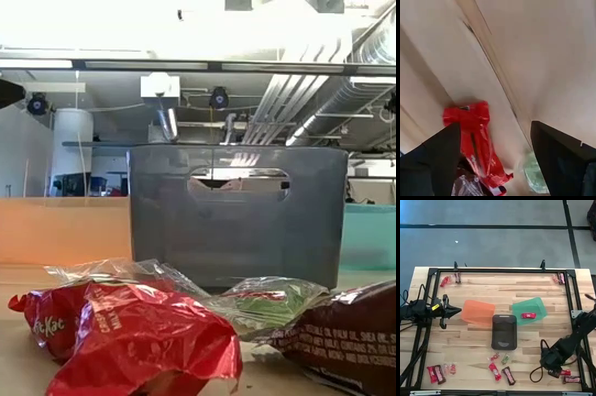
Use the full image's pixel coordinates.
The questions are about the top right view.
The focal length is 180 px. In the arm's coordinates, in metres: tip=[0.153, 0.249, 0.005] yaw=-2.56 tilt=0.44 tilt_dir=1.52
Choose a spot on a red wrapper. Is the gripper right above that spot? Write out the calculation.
Red wrapper: pixel (476, 135)
Where the gripper would land: (502, 117)
Gap right in the picture: about -0.015 m
Gap up in the picture: about -0.010 m
Picture right, in the arm's axes = (cos(yaw), sin(yaw)) = (cos(-2.56), sin(-2.56)) = (-0.836, -0.549)
Picture up, in the arm's axes = (-sin(yaw), cos(yaw)) = (0.549, -0.836)
Move = gap right * picture right + gap up * picture up = -0.015 * (-0.836, -0.549) + (-0.010) * (0.549, -0.836) = (0.007, 0.017) m
Goal = tip + move = (0.153, 0.249) + (0.007, 0.017) = (0.160, 0.266) m
Length of the move = sqrt(0.007^2 + 0.017^2) = 0.018 m
Lined up (within 0.02 m)? 0.018 < 0.02, so yes
